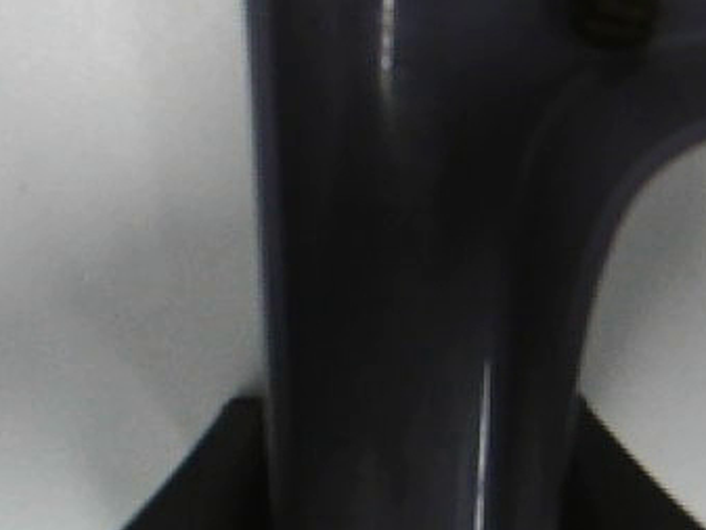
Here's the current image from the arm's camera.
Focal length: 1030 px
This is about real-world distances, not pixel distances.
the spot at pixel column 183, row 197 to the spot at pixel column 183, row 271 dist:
9 mm.
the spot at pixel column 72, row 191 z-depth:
112 mm.
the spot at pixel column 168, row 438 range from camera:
128 mm.
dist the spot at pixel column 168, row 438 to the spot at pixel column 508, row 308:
47 mm.
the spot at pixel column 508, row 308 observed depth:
138 mm.
